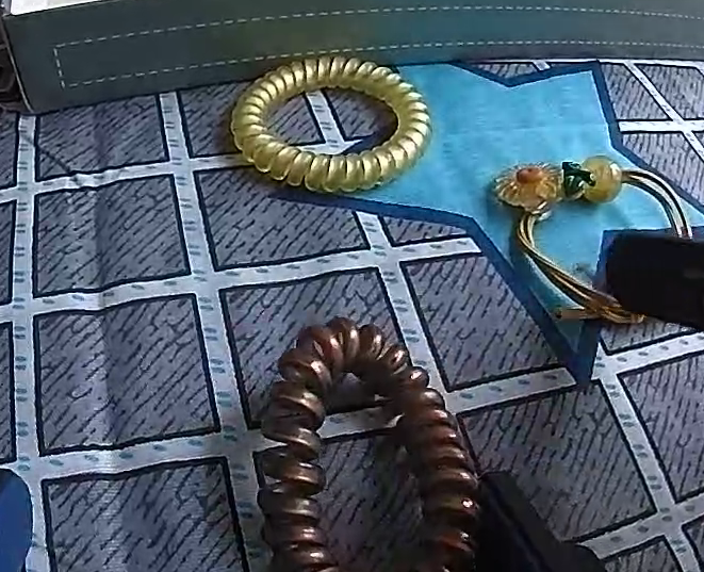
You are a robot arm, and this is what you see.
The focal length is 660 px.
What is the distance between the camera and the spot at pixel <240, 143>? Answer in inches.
6.7 in
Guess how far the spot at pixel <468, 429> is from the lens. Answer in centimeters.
13.5 cm
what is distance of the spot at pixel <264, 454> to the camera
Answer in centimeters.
12.4 cm
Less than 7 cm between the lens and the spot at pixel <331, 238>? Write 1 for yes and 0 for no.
0
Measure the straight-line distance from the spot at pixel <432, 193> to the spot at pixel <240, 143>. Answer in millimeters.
53 mm
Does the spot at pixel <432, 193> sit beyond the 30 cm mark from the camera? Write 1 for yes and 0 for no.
0
